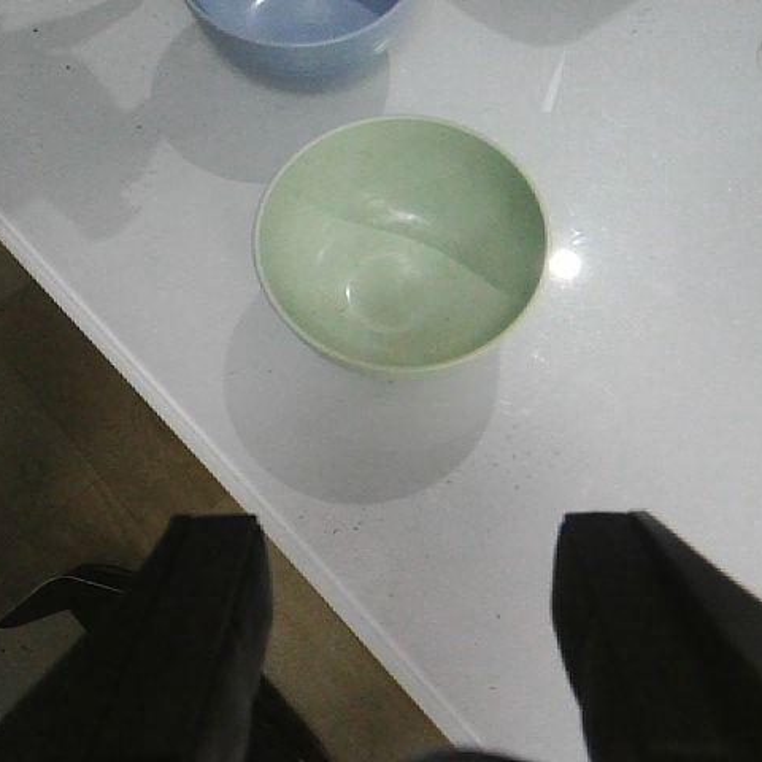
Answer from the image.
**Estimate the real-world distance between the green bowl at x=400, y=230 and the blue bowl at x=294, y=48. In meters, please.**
The straight-line distance between the green bowl at x=400, y=230 and the blue bowl at x=294, y=48 is 0.105 m.

